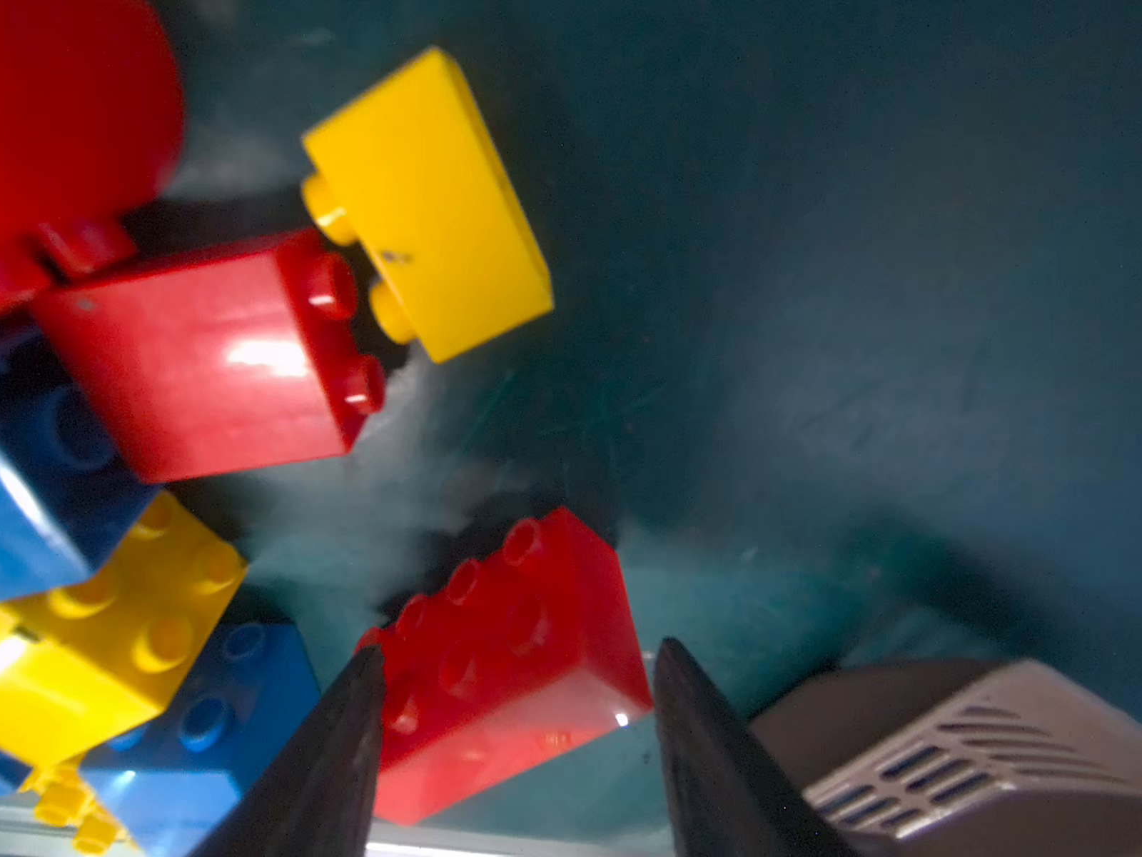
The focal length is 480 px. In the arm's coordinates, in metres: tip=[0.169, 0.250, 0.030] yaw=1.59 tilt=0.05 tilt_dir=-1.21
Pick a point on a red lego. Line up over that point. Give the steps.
Red lego: pixel (514, 670)
Where the gripper would land: (503, 676)
Offset right in the image: about 0.002 m
Offset up in the image: about 0.009 m
Image right, in the arm's axes = (cos(yaw), sin(yaw)) = (cos(1.59), sin(1.59)) = (-0.019, 1.000)
Image up, in the arm's axes = (-sin(yaw), cos(yaw)) = (-1.000, -0.019)
Move = offset right * image right + offset up * image up = 0.002 * (-0.019, 1.000) + 0.009 * (-1.000, -0.019) = (-0.009, 0.002) m
Goal = tip + move = (0.169, 0.250) + (-0.009, 0.002) = (0.160, 0.252) m
Length of the move = sqrt((-0.009)^2 + 0.002^2) = 0.009 m
Lined up already (within 0.02 m)? 0.009 < 0.02, so yes
